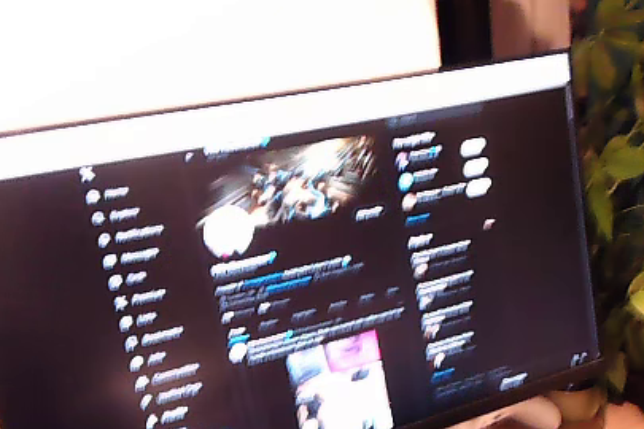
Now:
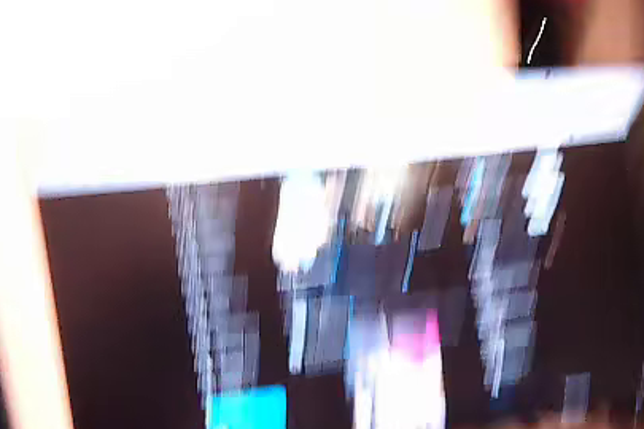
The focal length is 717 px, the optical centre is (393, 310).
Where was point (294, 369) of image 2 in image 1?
[236, 360]
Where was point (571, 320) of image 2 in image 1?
[505, 295]
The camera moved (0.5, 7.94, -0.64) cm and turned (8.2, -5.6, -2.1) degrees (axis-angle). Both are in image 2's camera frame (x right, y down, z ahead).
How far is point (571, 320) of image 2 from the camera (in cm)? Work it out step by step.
In image 1: (505, 295)
Lens distortion: small
Corrected for the turn = (505, 295) rotated by (-8.2, 5.6, 2.1) degrees = (578, 404)
Parallax in y = 404 - 320 = 84 px
Pixels from centre = 404 - 310 = 94 px
Depth = (focal length × move down - pixels from centre × move ahead) / parallax = (717 × 7.94 - 94 × (-0.64)) / 84 = (5692.98 - (-60.16)) / 84 = 5753.14 / 84 = 68.5 cm
